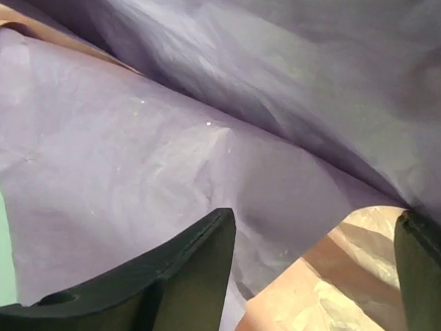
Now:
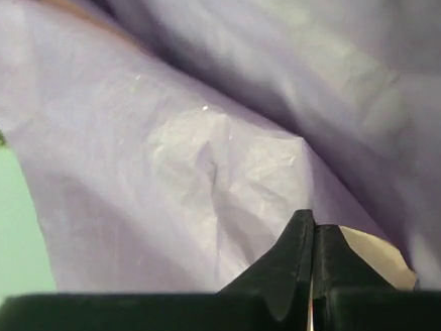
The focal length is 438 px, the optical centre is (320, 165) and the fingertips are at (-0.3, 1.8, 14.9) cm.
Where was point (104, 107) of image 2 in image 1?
[104, 134]
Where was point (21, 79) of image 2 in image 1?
[20, 118]
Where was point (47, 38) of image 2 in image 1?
[52, 76]
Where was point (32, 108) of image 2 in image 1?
[28, 146]
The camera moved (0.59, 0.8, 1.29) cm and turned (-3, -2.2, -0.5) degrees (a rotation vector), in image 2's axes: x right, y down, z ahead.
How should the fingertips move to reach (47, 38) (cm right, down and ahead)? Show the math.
Match in image 1: (52, 76)
Lens distortion: small
Without the rotation = (52, 76) rotated by (3, 2.2, 0.5) degrees = (72, 52)
Parallax in x = 72 - 47 = 25 px
Pixels from centre = 72 - 320 = -248 px
Depth = (focal length × move right - pixels from centre × move ahead) / parallax = (438 × 0.59 - (-248) × 1.29) / 25 = (258.42 - (-319.92)) / 25 = 578.34 / 25 = 23.1 cm
Right of the camera ≈ -14.6 cm
Down from the camera ≈ -6.8 cm
Offset = (right, down, depth) - fingertips = (-14.6, -6.8, 23.1) - (-0.3, 1.8, 14.9) = (-14.3, -8.6, 8.2) cm
Is that point where the fingertips would close? no
